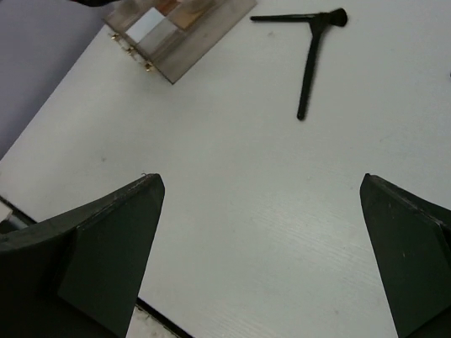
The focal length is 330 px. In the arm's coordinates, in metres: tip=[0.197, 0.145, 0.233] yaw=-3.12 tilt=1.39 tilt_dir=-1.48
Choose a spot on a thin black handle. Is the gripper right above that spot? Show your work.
Thin black handle: at (314, 48)
Spot straight below the gripper: (349, 262)
Gap right in the image: about -0.010 m
Gap up in the image: about 0.301 m
Image right, in the arm's axes = (cos(yaw), sin(yaw)) = (cos(-3.12), sin(-3.12)) = (-1.000, -0.022)
Image up, in the arm's axes = (-sin(yaw), cos(yaw)) = (0.022, -1.000)
Move = gap right * image right + gap up * image up = -0.010 * (-1.000, -0.022) + 0.301 * (0.022, -1.000) = (0.017, -0.301) m
New position = tip + move = (0.197, 0.145) + (0.017, -0.301) = (0.214, -0.156) m
Length of the move = sqrt(0.017^2 + (-0.301)^2) = 0.301 m
Lined up (within 0.02 m)? 0.301 >= 0.02, so no
